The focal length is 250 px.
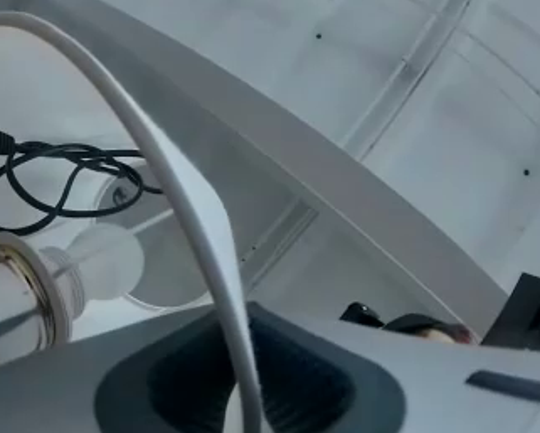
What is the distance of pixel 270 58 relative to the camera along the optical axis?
8.190 ft

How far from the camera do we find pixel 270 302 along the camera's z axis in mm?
2393

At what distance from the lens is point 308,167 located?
1.074 m

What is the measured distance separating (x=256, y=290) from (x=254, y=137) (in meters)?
1.652

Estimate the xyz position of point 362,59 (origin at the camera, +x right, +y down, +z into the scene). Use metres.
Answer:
(0.991, -1.554, 2.266)

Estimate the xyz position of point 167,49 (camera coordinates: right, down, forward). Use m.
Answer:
(-0.572, -0.953, 1.186)

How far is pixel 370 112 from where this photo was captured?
7.180ft

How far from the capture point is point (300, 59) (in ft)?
8.011

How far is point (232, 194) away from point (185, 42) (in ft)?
6.838

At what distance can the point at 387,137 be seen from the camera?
213.4 centimetres

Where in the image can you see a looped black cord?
(36, 179)

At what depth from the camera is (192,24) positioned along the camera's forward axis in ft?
8.533

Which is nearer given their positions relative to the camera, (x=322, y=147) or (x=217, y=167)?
(x=322, y=147)

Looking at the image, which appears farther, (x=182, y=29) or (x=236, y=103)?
(x=182, y=29)

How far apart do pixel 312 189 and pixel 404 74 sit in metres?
1.940

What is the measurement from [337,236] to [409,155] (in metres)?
0.955

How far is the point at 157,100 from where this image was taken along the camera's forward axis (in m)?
2.619

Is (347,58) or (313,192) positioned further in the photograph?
(347,58)
